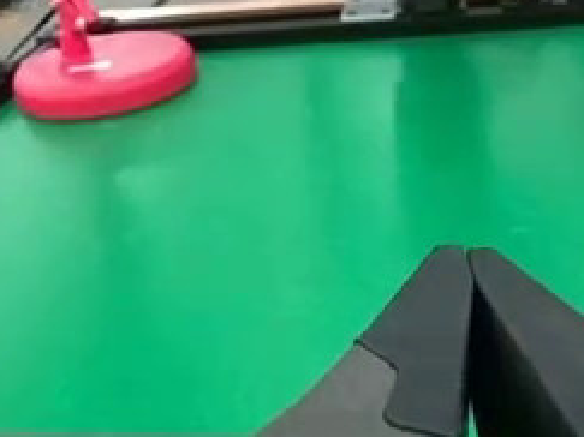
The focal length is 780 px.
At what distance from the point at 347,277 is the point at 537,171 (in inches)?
5.69

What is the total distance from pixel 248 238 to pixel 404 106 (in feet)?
0.613

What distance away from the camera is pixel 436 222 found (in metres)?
0.423

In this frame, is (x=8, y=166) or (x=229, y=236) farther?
(x=8, y=166)

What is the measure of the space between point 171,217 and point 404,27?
33.2 cm

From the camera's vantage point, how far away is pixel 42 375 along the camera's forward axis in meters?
0.366

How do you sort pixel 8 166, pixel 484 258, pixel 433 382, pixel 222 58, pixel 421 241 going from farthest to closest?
pixel 222 58 → pixel 8 166 → pixel 421 241 → pixel 484 258 → pixel 433 382

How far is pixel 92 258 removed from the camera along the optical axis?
0.448m

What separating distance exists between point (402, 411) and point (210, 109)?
0.562m

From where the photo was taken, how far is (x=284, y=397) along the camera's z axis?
0.328 m

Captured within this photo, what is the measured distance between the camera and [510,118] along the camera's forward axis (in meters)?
0.520

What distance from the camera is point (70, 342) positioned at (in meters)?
0.383

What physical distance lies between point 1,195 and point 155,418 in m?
0.261

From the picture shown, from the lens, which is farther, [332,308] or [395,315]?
[332,308]

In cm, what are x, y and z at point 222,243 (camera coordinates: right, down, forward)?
(-3.7, 1.3, 43.9)

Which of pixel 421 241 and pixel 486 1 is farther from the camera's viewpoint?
pixel 486 1

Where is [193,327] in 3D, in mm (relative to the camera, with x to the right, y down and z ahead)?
(-45, 50, 378)

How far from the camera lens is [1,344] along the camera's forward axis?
39.1 cm

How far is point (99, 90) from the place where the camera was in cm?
62.3

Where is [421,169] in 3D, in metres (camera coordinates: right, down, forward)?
(0.081, -0.031, 0.478)

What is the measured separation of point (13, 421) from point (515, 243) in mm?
244

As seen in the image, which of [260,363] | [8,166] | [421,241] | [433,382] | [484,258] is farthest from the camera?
[8,166]

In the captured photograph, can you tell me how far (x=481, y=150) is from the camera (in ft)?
1.600
